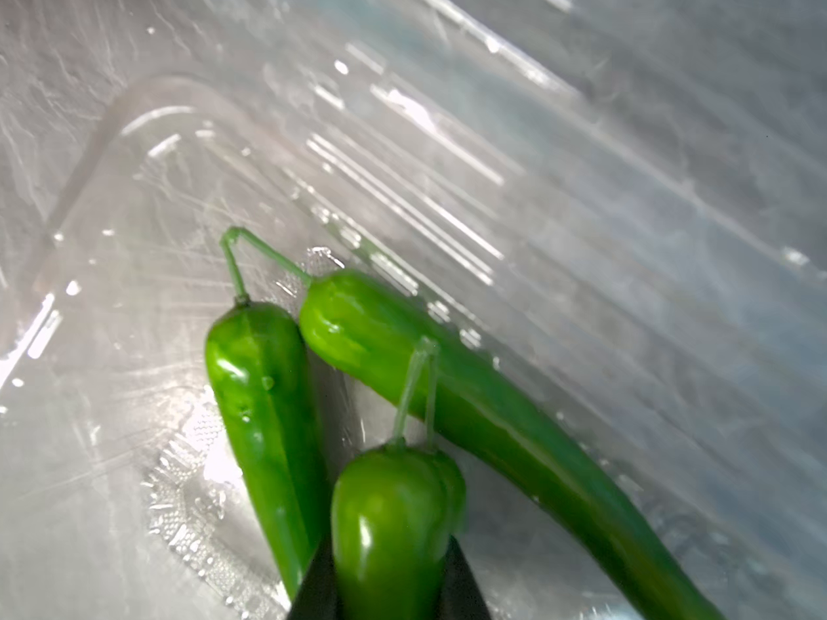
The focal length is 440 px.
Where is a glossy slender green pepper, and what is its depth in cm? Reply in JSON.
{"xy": [399, 491], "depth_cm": 7.9}
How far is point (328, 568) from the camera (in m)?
0.08
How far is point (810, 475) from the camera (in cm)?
10.5
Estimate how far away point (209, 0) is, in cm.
12.8
